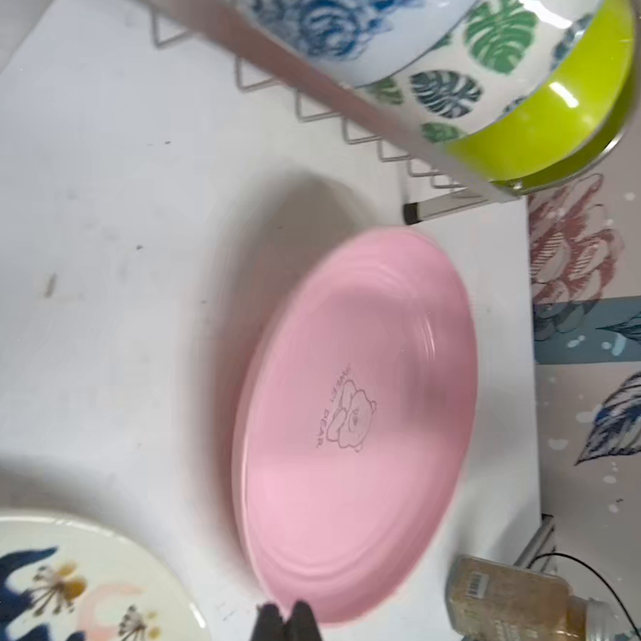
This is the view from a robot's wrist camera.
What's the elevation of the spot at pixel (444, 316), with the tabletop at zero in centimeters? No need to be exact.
about 3 centimeters
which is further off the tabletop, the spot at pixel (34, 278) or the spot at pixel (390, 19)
the spot at pixel (390, 19)
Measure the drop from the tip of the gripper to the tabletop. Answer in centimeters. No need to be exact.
about 10 centimeters
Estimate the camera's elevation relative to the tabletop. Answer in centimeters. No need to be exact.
about 16 centimeters
